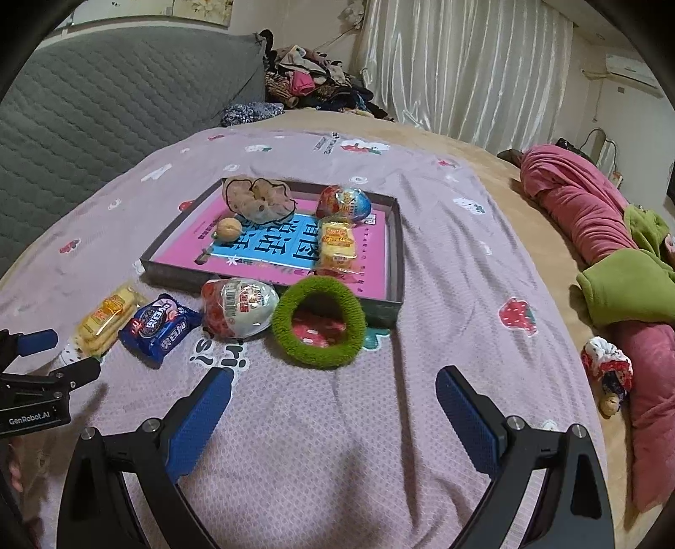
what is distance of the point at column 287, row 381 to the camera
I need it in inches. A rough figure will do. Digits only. 8
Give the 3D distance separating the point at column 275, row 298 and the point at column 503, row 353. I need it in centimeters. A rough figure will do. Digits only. 24
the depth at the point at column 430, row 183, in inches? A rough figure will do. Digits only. 20
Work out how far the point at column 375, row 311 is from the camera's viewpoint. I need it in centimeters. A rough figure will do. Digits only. 25
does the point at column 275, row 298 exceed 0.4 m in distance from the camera no
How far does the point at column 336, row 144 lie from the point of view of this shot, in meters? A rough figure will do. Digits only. 0.67
